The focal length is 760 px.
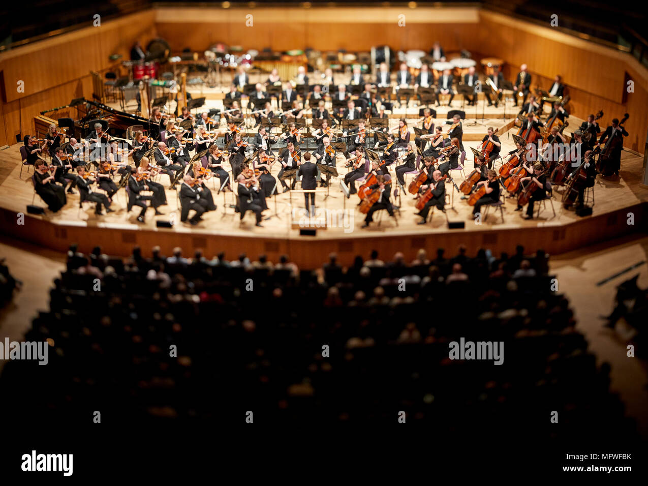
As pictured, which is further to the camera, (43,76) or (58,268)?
(43,76)

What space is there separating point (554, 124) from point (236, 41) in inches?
430

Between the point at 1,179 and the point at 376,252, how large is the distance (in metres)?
8.29

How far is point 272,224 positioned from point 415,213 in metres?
2.56

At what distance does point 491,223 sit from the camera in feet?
42.9

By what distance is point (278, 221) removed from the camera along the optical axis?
521 inches

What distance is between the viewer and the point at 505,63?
22.5 meters

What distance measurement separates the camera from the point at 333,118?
55.1ft

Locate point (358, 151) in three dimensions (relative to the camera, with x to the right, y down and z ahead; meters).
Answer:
(0.66, -1.75, 14.37)

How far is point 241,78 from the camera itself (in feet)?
64.8

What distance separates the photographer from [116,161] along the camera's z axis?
14324 mm

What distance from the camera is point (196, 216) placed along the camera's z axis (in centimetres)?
1305

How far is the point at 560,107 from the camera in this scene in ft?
55.2

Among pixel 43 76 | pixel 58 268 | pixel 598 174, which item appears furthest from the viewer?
pixel 43 76

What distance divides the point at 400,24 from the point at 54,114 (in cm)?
1100

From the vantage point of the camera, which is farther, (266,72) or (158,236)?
(266,72)

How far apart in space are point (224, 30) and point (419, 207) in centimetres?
1292

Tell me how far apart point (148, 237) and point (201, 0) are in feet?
42.8

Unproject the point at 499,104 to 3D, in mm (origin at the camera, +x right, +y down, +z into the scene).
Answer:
(4632, -3635, 19877)

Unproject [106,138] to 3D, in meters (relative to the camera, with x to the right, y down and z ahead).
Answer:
(-4.35, -2.09, 15.15)

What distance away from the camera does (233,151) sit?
14.6m

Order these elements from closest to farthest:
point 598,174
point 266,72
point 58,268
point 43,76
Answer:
point 58,268 < point 598,174 < point 43,76 < point 266,72
